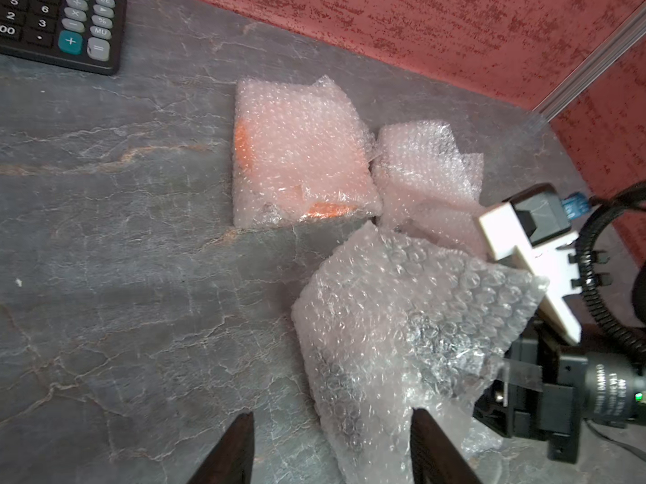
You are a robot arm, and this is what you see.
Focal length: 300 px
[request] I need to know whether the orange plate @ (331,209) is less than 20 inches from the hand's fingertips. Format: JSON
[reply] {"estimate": true}
